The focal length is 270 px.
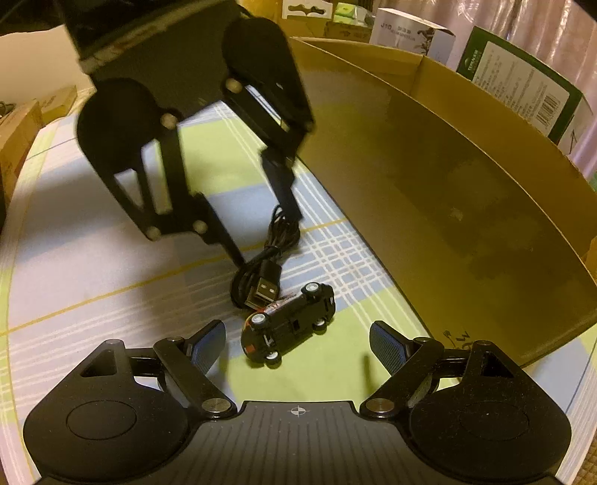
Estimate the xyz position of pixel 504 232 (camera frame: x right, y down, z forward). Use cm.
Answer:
(10.2, -1.2, 10.9)

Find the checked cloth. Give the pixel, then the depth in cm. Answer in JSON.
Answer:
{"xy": [93, 276], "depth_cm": 16.9}

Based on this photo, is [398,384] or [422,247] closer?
[398,384]

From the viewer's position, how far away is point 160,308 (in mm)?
166

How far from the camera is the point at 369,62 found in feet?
0.88

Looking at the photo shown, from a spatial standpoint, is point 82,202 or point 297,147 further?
point 82,202

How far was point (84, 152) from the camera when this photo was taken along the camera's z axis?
0.09 meters

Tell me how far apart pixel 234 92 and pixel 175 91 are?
0.03m

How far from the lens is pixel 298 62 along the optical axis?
0.21 m

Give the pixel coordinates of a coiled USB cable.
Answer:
(261, 268)

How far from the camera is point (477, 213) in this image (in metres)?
0.12

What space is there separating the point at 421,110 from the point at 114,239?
9.27 inches

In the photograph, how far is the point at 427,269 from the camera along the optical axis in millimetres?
171

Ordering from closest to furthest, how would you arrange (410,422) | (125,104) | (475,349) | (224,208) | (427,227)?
(410,422)
(475,349)
(125,104)
(427,227)
(224,208)

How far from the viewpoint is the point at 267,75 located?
0.13m

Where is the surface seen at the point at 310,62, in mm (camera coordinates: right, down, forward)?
(12, -166, 197)

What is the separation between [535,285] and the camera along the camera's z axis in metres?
0.10

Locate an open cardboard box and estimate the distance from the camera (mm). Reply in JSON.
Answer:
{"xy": [466, 194], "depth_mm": 124}

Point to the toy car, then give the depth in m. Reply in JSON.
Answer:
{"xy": [289, 328], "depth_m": 0.156}

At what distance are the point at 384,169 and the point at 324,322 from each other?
109mm

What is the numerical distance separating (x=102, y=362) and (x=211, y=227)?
10.2 centimetres
